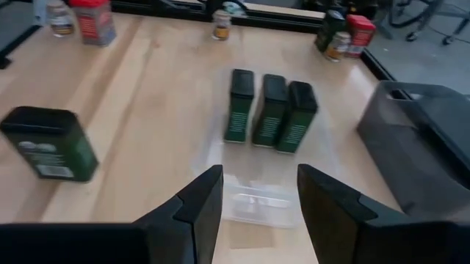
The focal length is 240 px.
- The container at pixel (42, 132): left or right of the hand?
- Left.
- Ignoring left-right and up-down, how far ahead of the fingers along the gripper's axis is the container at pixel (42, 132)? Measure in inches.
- ~3.9 inches.
